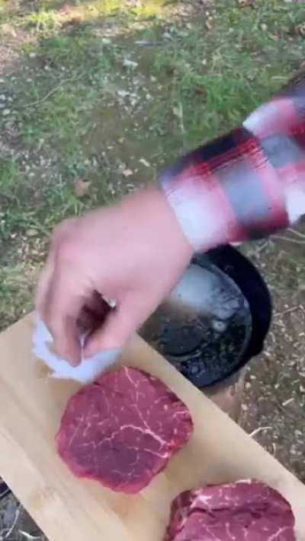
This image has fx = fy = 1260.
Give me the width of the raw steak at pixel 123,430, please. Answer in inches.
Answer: 3.8 inches
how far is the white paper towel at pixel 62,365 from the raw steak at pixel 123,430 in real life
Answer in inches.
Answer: 2.7 inches
